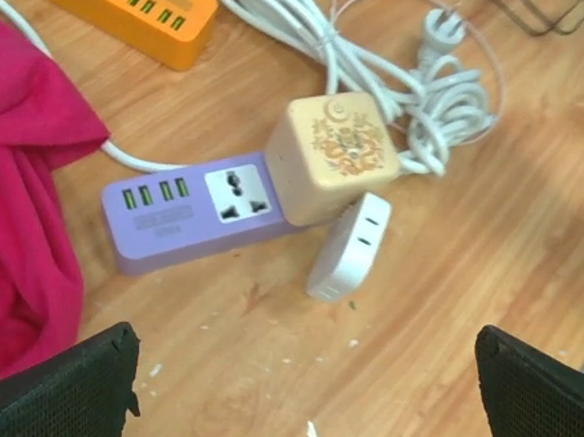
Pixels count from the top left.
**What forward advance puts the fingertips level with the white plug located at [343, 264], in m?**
Approximately 0.111 m.

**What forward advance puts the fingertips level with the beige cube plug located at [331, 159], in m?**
Approximately 0.158 m.

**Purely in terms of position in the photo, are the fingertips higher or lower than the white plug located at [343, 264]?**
In the photo, the fingertips appear lower than the white plug located at [343, 264].

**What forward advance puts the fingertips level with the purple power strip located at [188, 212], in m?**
Approximately 0.157 m.

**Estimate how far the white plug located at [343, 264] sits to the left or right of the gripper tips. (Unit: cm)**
1.8 cm right, more or less.

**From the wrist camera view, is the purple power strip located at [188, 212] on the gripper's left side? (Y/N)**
Y.

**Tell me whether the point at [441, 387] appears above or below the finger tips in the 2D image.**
The point at [441, 387] appears below the finger tips in the 2D image.

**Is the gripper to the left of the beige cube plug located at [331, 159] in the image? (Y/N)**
Y.

